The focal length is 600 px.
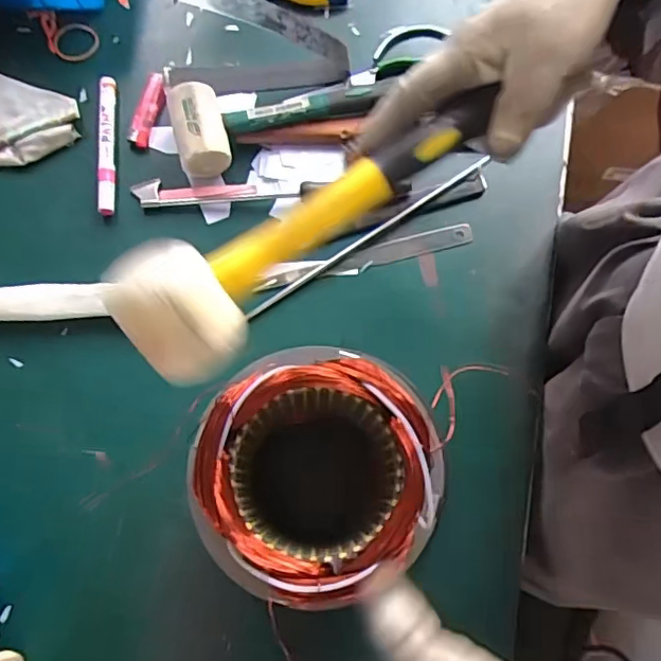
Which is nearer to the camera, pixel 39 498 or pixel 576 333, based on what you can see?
pixel 576 333

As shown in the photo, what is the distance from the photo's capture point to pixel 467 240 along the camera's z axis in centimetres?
56.9

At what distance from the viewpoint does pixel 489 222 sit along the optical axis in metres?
0.574

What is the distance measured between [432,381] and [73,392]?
12.85 inches

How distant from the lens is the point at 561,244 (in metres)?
0.560

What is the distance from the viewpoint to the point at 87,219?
0.590m

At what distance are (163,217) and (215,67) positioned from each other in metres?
0.171

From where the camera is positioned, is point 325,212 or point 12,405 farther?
point 12,405

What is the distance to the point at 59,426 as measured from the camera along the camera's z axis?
1.762 feet

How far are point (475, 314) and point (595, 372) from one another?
16.0 centimetres

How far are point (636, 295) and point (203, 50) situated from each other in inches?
19.13

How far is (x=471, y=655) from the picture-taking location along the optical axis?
0.997 feet

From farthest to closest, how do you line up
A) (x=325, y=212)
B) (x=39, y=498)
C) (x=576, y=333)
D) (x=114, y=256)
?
(x=114, y=256) > (x=39, y=498) > (x=576, y=333) > (x=325, y=212)

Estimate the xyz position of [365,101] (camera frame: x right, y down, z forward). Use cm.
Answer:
(3.4, -22.2, 58.2)

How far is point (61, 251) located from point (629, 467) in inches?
20.61

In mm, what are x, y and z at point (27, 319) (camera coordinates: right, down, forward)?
(-276, -10, 546)

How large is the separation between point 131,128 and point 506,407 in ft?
1.491

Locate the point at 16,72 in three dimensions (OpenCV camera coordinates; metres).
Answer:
(-0.319, -0.262, 0.611)

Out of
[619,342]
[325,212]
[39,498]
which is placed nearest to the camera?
[325,212]

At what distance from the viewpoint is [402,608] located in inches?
11.70

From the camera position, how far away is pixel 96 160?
597 millimetres

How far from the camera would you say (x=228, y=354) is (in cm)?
28.4

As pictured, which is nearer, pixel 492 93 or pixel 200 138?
pixel 492 93
